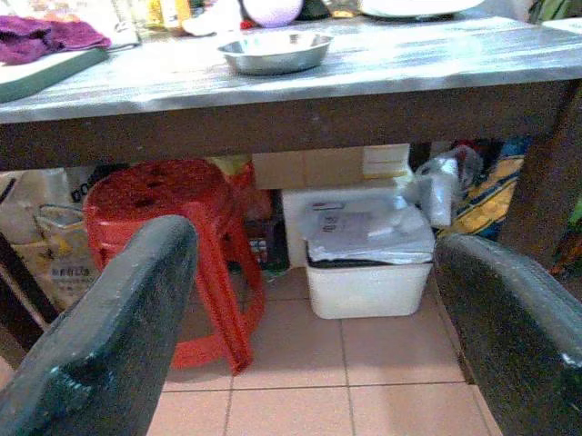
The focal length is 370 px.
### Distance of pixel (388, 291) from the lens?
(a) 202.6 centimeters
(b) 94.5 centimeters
(b)

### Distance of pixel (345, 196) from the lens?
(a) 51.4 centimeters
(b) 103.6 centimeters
(b)

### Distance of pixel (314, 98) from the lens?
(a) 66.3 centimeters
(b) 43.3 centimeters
(b)

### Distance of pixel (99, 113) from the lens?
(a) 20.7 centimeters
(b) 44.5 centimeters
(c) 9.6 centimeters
(b)

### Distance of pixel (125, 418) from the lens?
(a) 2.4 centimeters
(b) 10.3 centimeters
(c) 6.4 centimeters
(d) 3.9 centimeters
(c)

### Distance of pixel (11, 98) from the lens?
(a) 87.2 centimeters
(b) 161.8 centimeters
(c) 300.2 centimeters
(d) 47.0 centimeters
(d)

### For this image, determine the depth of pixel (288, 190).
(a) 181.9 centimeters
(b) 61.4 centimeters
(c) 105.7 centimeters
(c)

